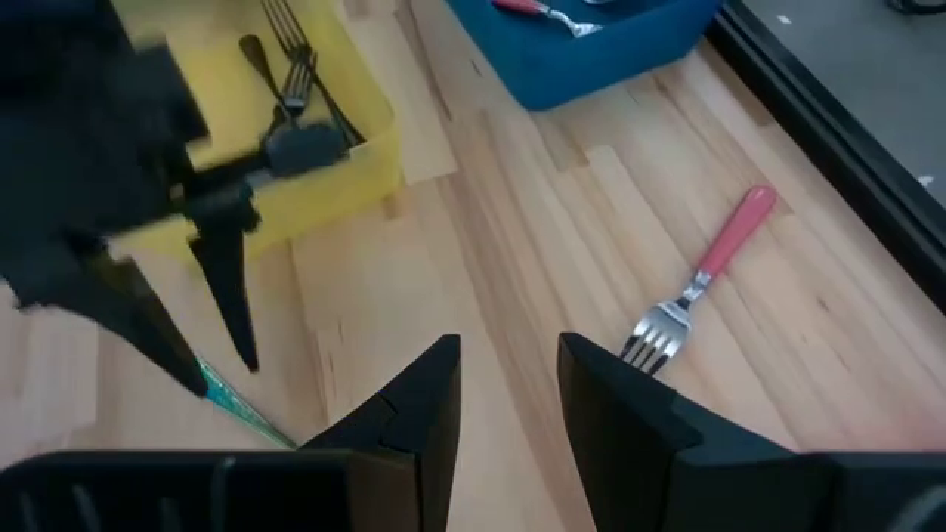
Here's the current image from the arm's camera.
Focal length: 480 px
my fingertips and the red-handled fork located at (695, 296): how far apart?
approx. 233 mm

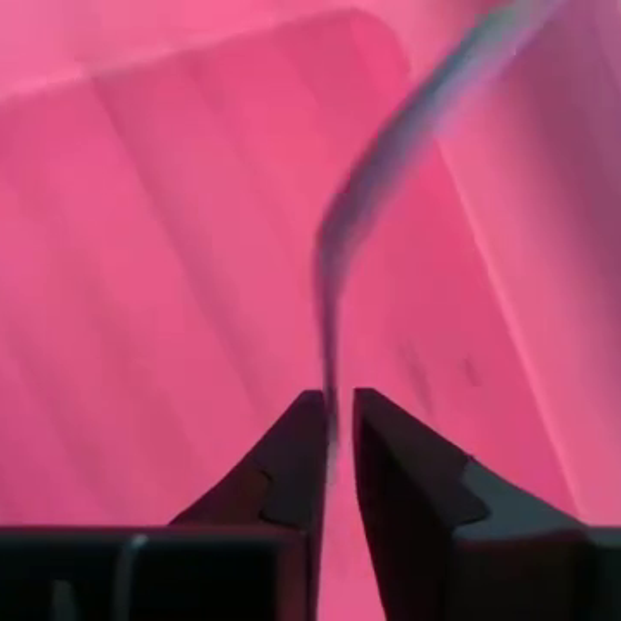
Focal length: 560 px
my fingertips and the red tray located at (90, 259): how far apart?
approx. 86 mm

